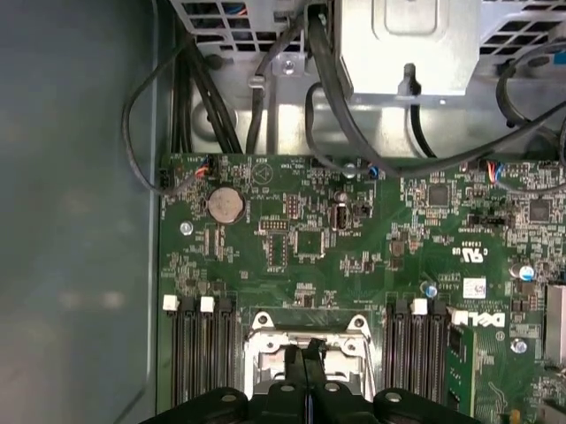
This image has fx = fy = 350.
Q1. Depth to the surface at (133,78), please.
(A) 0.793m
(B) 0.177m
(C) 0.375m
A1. B

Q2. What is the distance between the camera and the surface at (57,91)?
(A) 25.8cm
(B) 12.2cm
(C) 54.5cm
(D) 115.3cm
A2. B

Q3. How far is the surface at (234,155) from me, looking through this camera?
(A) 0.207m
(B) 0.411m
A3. A

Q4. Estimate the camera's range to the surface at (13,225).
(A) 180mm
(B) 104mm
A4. B

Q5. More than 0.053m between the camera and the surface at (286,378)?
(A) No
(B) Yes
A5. B

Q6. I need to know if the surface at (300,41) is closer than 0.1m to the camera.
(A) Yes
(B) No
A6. B

